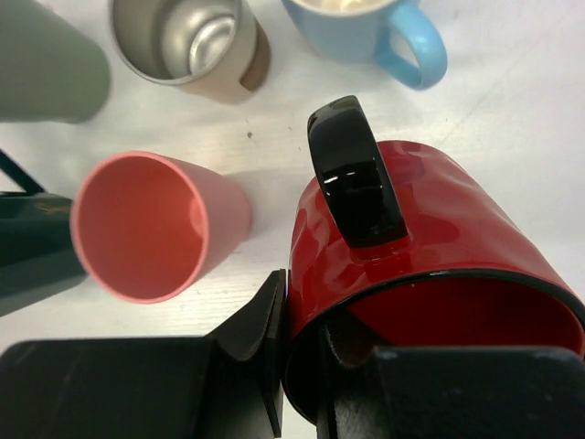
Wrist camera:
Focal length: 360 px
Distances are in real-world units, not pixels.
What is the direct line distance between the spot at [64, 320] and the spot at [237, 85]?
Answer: 26.4 cm
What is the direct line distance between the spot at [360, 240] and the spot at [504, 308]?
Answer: 6.9 cm
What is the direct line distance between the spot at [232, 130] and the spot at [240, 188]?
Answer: 4.5 cm
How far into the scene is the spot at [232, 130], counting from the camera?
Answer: 27.5 cm
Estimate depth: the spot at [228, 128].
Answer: 27.6 cm
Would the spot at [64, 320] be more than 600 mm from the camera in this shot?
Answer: No
